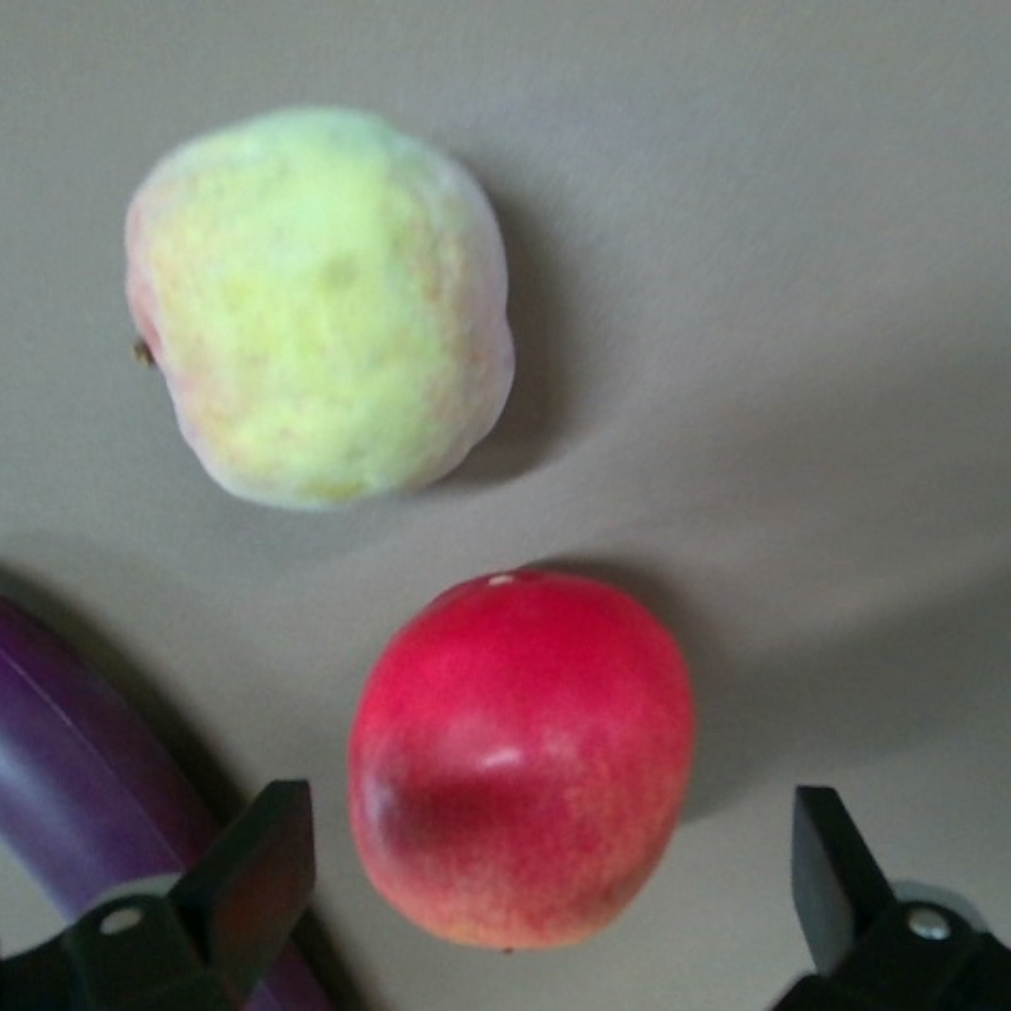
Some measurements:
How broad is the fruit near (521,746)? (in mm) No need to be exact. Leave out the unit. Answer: 71
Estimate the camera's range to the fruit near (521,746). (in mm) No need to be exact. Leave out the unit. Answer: 155
